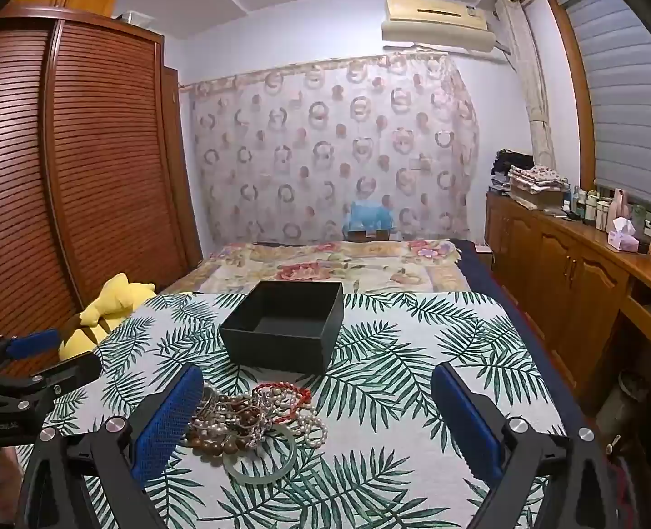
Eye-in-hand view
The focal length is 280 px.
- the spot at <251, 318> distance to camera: 39.0 centimeters.
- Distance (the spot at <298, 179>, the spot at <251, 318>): 194.0 centimeters.
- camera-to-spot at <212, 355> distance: 35.2 centimeters.
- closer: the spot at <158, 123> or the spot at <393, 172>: The spot at <158, 123>.
